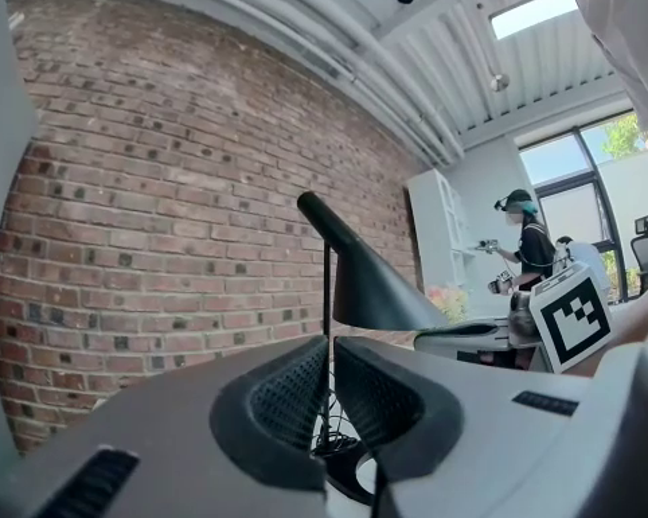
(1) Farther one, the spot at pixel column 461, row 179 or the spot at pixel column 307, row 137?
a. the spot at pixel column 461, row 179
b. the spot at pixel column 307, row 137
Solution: a.
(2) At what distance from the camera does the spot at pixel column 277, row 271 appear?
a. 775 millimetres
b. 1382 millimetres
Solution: a.
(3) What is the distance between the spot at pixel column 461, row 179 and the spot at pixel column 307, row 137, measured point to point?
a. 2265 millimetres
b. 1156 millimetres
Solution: a.
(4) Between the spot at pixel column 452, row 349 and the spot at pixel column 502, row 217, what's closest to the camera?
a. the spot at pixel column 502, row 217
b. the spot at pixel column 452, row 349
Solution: b.
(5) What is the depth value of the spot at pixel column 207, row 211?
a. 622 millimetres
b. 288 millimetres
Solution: a.
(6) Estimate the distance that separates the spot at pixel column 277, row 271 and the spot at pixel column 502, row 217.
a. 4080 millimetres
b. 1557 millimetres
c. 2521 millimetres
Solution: c.
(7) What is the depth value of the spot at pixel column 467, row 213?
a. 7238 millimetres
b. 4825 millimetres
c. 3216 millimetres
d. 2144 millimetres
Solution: d.
